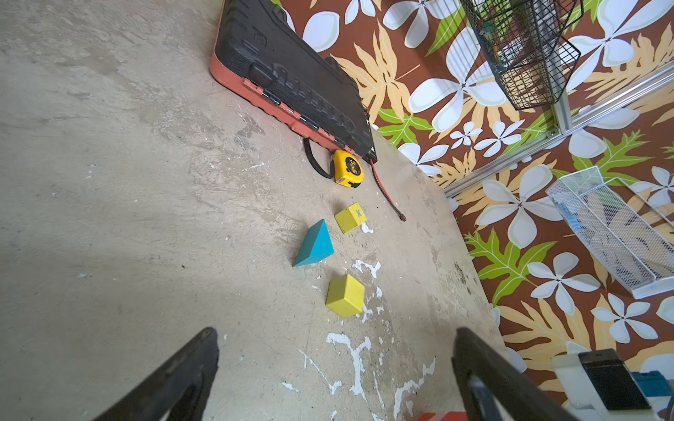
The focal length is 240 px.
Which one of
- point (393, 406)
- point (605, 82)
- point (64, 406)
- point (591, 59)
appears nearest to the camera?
point (64, 406)

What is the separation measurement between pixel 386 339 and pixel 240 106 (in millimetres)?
342

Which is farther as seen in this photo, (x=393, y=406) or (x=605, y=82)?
(x=605, y=82)

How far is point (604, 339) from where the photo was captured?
0.58 meters

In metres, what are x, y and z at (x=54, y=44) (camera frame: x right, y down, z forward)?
(-0.222, -0.122, 0.185)

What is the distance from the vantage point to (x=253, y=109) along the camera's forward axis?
1.052 feet

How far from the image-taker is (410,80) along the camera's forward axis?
1.934ft

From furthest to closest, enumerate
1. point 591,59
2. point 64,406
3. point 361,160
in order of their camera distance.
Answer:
1. point 591,59
2. point 361,160
3. point 64,406

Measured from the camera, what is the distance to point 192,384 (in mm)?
80

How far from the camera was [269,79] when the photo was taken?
290 mm

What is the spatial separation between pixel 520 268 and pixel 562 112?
1.431 feet

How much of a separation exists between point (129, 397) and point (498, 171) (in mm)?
1037

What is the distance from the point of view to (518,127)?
0.75m

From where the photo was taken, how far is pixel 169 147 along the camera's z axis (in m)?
0.22

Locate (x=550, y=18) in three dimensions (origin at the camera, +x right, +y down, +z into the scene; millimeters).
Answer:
(427, -359, 476)

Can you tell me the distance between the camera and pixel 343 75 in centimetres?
46.5

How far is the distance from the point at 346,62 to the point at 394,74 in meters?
0.12

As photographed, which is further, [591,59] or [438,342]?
[591,59]

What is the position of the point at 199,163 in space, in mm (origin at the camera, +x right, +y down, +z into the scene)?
(-134, -43, 232)

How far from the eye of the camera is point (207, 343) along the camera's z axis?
8.7cm

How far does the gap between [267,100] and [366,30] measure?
0.32 m

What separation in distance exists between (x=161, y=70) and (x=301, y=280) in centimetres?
25.2

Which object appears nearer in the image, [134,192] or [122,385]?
[122,385]
